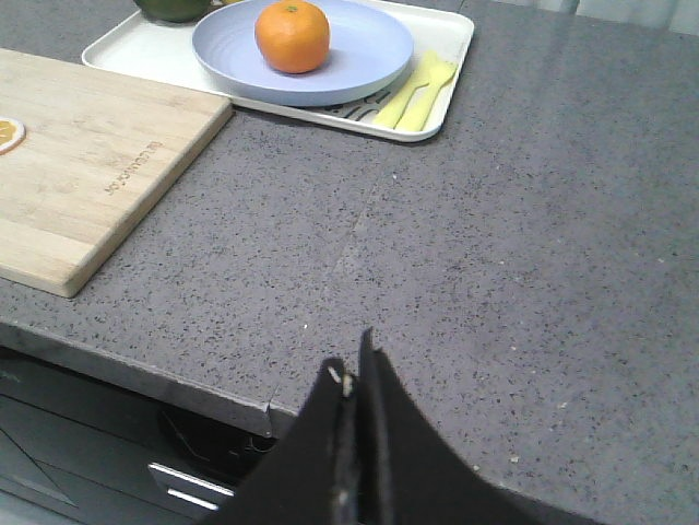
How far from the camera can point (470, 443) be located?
0.993 feet

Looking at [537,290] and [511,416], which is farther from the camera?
[537,290]

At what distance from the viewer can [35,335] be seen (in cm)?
34.6

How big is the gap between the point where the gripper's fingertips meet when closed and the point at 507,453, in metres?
0.218

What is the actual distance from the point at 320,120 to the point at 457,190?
14.3cm

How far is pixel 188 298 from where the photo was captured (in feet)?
1.199

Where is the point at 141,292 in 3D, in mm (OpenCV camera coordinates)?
(-139, 29, 368)

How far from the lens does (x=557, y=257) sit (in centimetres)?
40.2

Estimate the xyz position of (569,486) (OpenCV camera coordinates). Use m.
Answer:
(0.119, 0.126, 0.289)

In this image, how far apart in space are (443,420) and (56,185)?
33.8 centimetres

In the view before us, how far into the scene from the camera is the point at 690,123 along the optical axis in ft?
1.745

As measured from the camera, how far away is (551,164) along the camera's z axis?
1.571 feet

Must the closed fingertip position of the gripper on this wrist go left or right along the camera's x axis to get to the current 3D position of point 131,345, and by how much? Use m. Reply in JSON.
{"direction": "left", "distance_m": 0.138}

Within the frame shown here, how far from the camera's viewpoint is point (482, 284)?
380 mm

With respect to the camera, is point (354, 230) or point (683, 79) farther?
point (683, 79)

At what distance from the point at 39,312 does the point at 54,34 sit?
0.397 metres

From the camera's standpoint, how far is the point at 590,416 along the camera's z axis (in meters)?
0.317

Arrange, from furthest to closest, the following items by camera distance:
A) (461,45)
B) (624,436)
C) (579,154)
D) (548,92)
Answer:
(461,45)
(548,92)
(579,154)
(624,436)

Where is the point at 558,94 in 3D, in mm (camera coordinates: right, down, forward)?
(220, -160, 561)

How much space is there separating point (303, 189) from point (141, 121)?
163 millimetres

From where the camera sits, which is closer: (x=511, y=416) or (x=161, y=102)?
(x=511, y=416)

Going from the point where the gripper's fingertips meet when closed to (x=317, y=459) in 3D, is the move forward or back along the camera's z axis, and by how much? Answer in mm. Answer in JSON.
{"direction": "back", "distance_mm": 42}

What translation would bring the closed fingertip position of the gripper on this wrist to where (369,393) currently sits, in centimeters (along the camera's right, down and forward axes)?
(0.1, -0.7, -2.2)

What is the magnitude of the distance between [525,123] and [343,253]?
249mm

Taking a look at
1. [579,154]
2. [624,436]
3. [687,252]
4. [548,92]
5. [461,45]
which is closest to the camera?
[624,436]

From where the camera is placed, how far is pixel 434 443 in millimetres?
79

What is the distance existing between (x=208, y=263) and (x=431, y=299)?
0.161m
